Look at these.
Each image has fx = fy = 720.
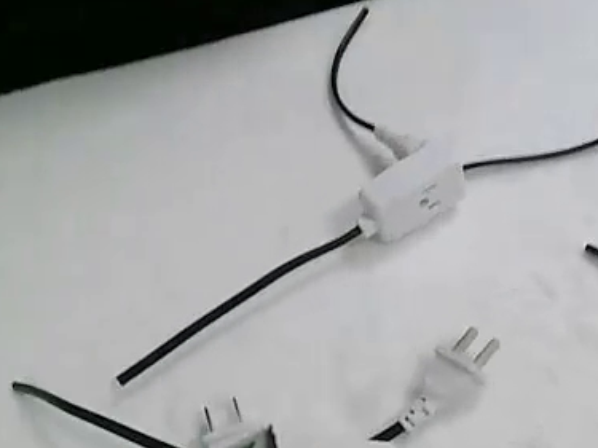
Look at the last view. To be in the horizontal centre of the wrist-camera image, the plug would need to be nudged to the left.
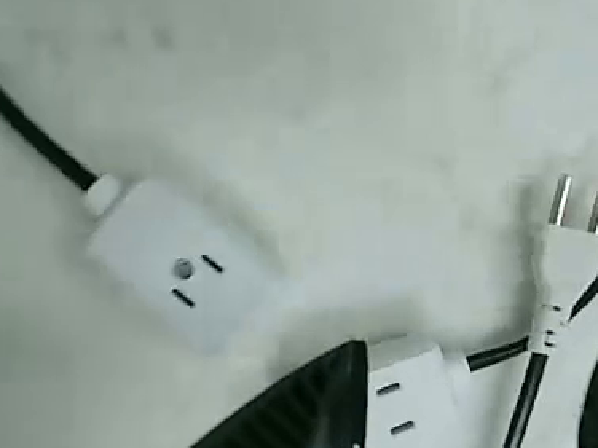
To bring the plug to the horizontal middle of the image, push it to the right.
